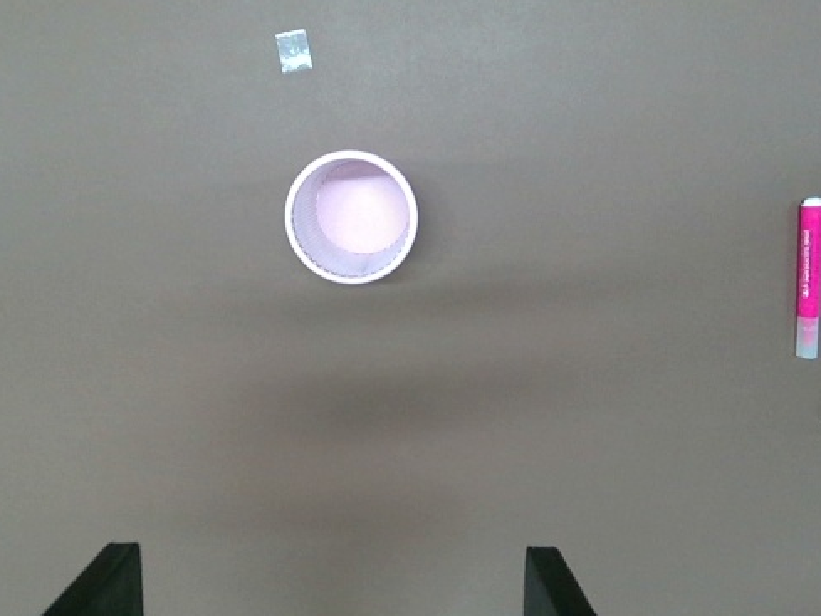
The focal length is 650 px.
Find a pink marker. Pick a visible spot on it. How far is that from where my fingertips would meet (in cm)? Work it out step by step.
Where the fingertips would meet: at (335, 560), depth ≈ 16.4 cm
Pink marker: at (813, 214), depth ≈ 51.0 cm
Forward = object depth - fingertip depth = 51.0 - 16.4 = 34.6 cm
Right of the fingertips ≈ 35.6 cm
Down from the fingertips ≈ -14.2 cm
Total distance = sqrt(forward^2 + right^2 + down^2) = sqrt(34.6^2 + 35.6^2 + (-14.2)^2) = 51.6 cm
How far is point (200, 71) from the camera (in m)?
0.51
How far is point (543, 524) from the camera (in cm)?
59.4
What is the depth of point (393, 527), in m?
0.60
